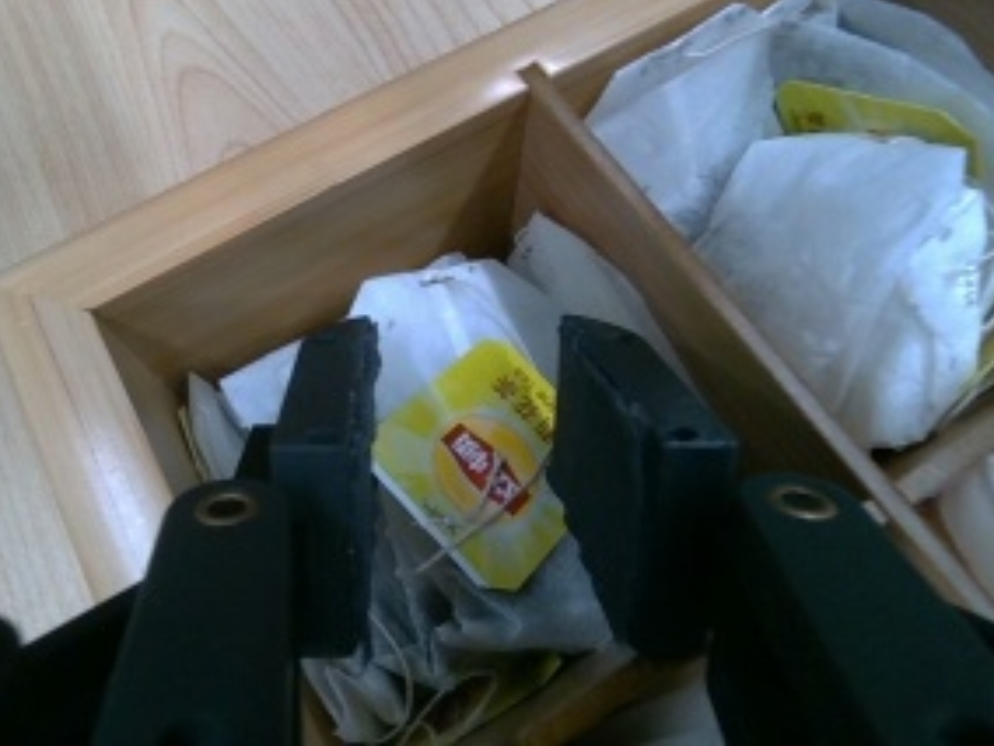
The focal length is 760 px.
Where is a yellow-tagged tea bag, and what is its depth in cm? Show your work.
Position in the image: (460, 446)
Edges: (425, 391), (562, 536)
Span in the image = √((562 − 425)² + (536 − 391)²) = 199 px
Real span ≈ 2.7 cm
Distance from the camera = focal length × real span / span in the image = 760 × 2.7 / 199 = 10.3 cm
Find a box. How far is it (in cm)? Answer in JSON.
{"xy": [411, 176], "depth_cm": 10.8}
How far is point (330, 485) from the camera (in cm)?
6.7
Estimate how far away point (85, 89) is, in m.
0.21
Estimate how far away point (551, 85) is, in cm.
10.6
